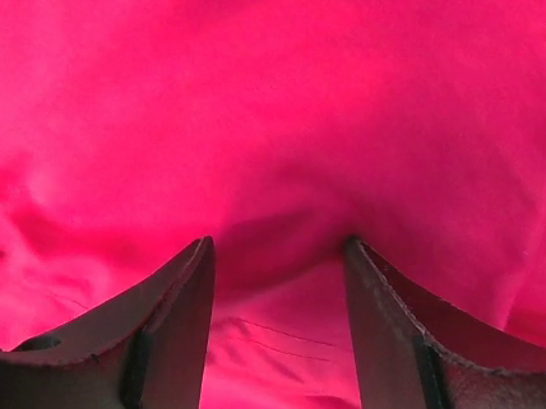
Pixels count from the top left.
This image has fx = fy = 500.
Which is closest to the camera between the surface at 134,344 and the surface at 129,23?
The surface at 134,344 is nearer the lens.
Camera distance of the surface at 370,26?
About 11.7 centimetres.
7.8 centimetres — is the surface at 522,27 closer than that to the camera?
No
How much further from the lens than the surface at 130,322 is the surface at 498,68?
It's 2.7 centimetres deeper.
Estimate the distance from the camera to the surface at 240,56.
It's roughly 12.9 centimetres from the lens.
How far is the surface at 370,26 located from the surface at 130,322?
Looks like 8.4 centimetres.
Between the surface at 134,344 and the surface at 129,23, what's the distance?
About 8.7 centimetres, straight-line.
